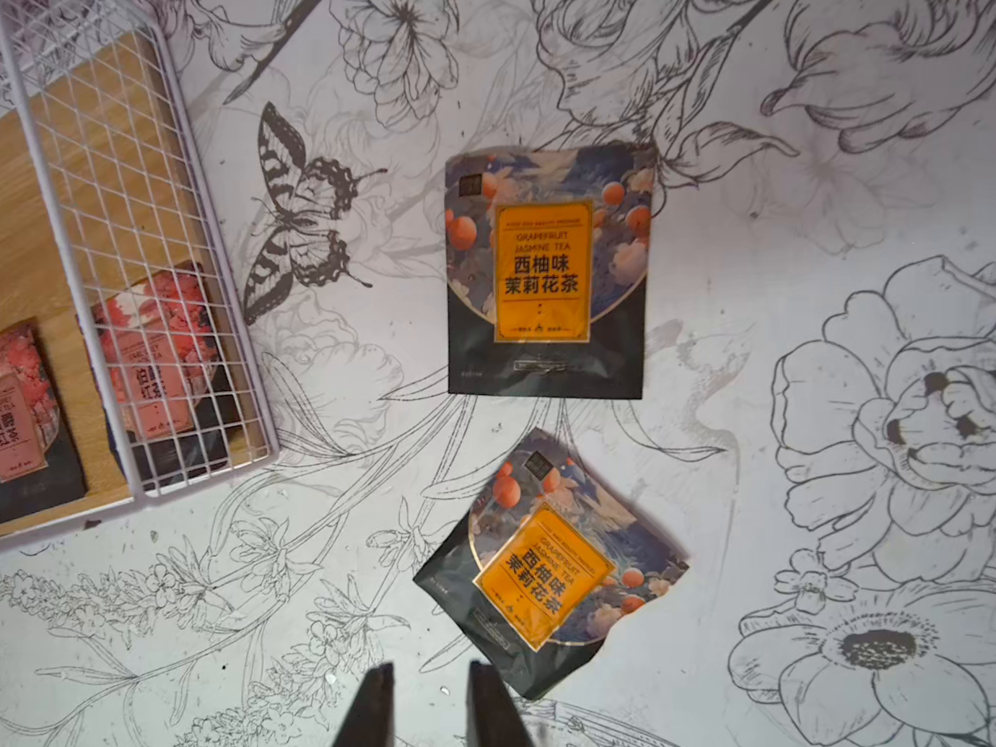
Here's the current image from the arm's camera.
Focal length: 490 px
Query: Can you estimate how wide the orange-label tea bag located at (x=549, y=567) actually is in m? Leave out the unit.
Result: 0.050
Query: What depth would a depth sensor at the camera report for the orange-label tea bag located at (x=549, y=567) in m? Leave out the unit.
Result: 0.204
